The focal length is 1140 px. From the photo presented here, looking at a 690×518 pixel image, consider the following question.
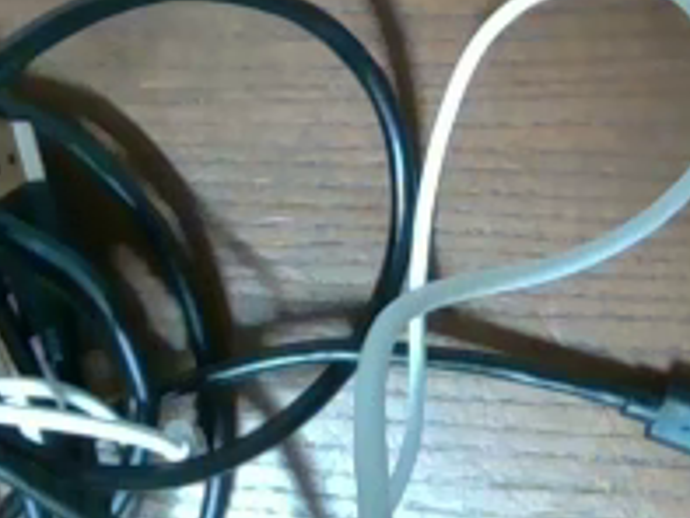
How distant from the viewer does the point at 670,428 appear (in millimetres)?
206

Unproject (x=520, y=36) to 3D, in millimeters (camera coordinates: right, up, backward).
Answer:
(32, 41, -209)

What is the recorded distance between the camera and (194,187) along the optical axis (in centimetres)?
21.9

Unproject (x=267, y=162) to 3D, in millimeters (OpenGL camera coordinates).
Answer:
(-15, 18, -217)

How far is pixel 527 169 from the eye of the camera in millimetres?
211

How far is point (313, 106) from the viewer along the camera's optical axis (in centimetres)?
21.5

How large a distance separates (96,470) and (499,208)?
0.293ft

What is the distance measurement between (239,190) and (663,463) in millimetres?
95

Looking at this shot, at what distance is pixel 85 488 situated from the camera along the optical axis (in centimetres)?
20.8

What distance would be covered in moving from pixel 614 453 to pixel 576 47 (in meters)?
0.076

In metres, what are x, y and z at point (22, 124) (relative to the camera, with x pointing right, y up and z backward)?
(-0.062, 0.026, -0.218)

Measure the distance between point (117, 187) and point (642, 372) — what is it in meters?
0.104

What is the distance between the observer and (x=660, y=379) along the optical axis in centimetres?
21.0

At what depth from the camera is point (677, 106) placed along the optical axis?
206 mm

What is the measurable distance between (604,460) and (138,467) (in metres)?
0.087

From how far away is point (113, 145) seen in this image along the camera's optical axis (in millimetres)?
221

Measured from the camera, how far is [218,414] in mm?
219

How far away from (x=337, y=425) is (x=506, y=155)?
0.198 feet
